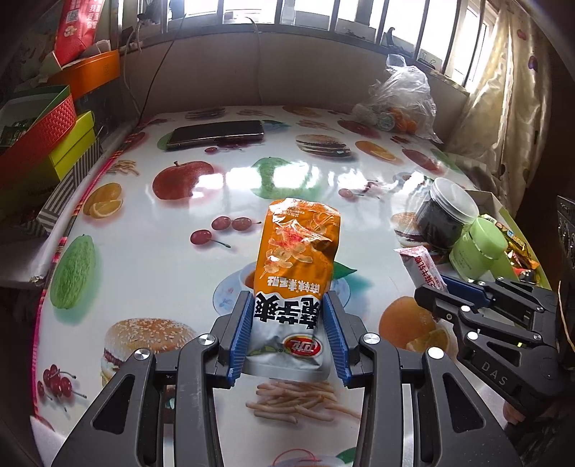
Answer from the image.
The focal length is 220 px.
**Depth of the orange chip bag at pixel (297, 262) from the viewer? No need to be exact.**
About 13 centimeters from the camera.

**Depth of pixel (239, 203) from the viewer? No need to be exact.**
About 23 centimeters from the camera.

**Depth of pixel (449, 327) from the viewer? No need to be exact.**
About 16 centimeters from the camera.

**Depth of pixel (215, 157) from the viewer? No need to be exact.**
About 29 centimeters from the camera.

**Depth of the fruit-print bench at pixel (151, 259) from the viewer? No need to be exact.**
About 18 centimeters from the camera.

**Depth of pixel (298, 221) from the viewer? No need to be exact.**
About 15 centimeters from the camera.

